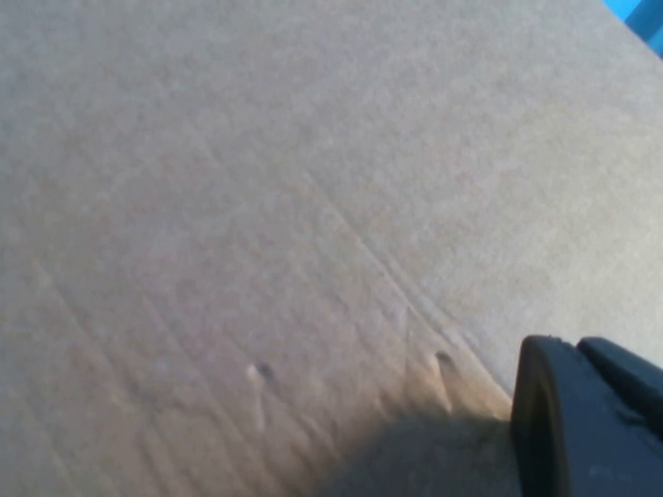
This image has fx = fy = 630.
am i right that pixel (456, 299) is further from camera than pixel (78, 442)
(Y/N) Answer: Y.
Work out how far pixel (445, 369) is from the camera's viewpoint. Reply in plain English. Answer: Pixel (445, 369) sits about 140 mm away.
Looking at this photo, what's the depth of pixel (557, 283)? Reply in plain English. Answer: It's roughly 163 mm from the lens.
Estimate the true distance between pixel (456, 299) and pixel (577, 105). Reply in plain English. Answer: roughly 95 mm
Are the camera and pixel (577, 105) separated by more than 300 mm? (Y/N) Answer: N.
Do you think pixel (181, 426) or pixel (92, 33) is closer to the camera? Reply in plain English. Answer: It's pixel (181, 426).
